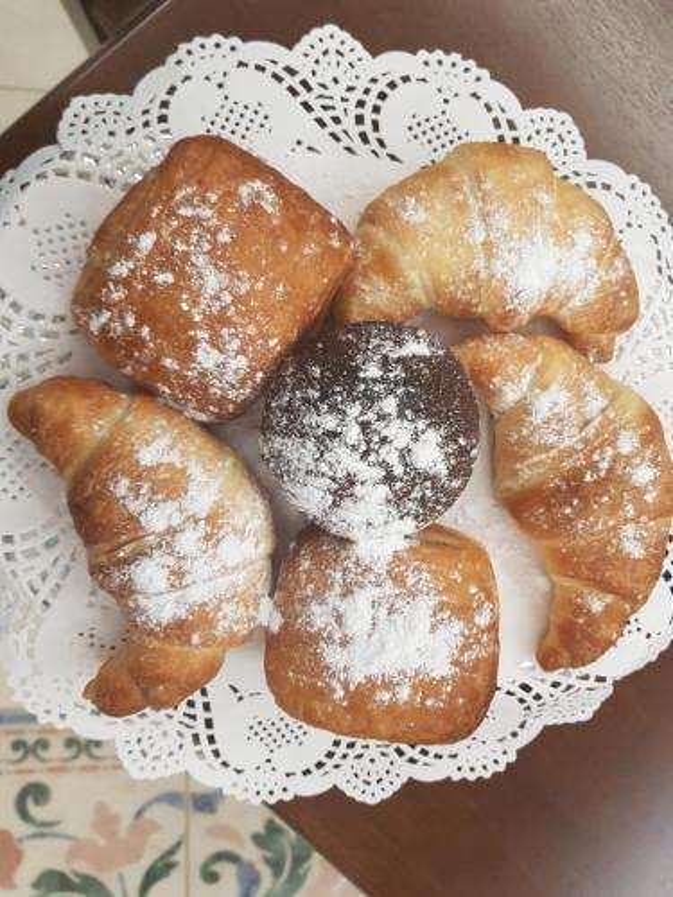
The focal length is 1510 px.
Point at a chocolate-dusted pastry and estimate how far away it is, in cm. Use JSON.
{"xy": [372, 429], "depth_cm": 44.9}
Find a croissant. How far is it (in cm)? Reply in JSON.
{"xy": [157, 531], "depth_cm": 45.9}
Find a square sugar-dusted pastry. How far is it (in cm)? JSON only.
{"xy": [209, 277], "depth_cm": 45.0}
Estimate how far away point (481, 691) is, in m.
0.480
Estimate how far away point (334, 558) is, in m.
0.475
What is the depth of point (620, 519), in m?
0.483
